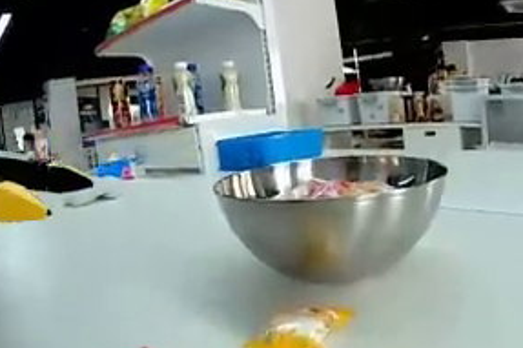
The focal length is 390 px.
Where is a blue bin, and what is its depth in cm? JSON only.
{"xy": [270, 144], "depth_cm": 100.0}
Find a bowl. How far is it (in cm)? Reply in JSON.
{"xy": [328, 215], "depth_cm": 24.0}
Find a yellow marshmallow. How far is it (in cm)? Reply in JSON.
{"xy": [296, 337], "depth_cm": 21.5}
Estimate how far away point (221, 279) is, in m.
0.358
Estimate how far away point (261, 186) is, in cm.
39.2
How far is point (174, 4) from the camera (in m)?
1.068
